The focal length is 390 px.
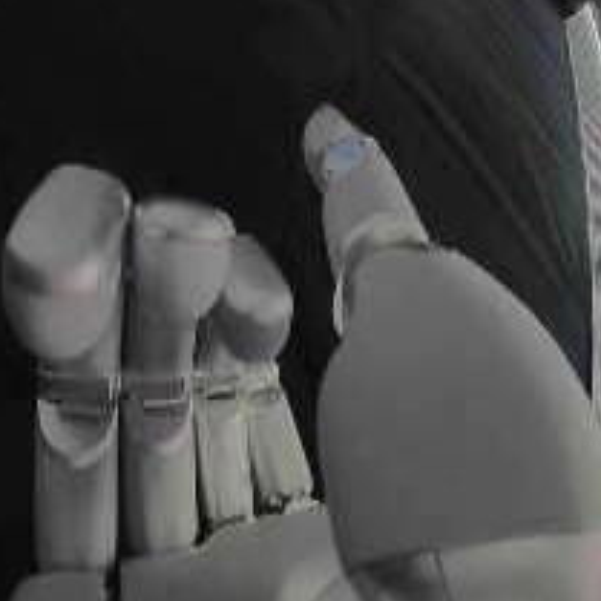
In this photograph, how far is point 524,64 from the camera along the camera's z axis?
5.200 feet

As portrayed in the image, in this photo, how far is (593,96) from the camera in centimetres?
193.8

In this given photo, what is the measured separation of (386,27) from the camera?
100.4cm

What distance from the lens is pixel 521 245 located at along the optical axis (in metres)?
1.236

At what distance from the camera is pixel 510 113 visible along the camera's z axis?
1373 mm

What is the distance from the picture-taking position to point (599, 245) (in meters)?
1.606

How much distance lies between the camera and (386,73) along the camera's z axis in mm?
973

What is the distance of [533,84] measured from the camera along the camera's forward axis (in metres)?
1.596
